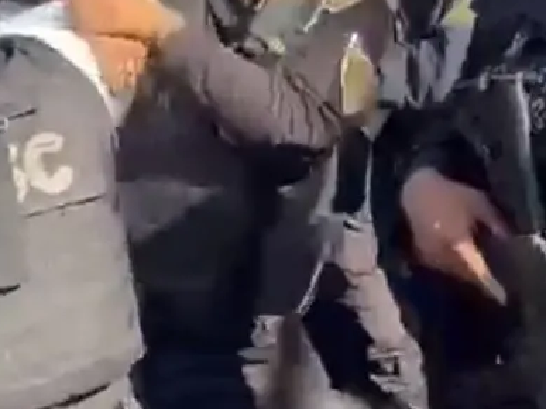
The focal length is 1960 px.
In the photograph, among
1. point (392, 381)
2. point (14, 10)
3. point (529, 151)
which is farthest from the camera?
point (392, 381)

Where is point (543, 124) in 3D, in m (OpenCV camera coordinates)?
(0.31, -0.09, 2.30)

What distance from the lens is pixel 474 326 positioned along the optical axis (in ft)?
9.85

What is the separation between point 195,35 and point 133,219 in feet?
1.08

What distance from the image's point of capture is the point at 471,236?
92.7 inches

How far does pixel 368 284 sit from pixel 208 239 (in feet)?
2.15

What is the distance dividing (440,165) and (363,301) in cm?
115

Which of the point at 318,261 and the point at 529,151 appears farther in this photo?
the point at 318,261

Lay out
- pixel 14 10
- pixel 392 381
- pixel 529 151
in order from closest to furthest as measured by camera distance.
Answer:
1. pixel 529 151
2. pixel 14 10
3. pixel 392 381

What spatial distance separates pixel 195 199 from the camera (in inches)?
117

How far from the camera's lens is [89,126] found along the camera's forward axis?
96.1 inches

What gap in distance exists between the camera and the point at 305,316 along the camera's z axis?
3.58 m

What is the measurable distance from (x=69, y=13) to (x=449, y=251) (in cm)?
67

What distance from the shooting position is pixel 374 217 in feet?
11.6

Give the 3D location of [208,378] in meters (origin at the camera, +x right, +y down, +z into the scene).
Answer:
(-0.10, 0.27, 3.05)

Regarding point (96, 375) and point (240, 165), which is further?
point (240, 165)

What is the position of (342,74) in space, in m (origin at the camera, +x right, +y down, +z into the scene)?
(0.11, -0.20, 3.01)

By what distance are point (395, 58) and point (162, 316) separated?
2.35 ft

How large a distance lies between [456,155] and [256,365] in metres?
0.72

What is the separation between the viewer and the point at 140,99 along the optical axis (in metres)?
2.87

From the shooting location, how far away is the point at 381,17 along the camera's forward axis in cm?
325

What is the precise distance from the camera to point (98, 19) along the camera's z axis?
268cm

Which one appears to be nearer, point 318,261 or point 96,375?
point 96,375
